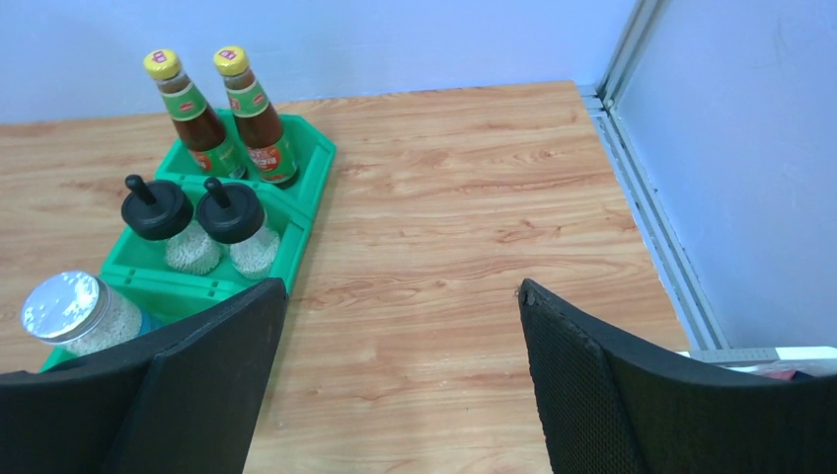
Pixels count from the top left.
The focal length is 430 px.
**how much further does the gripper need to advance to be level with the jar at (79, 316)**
Roughly 79 millimetres

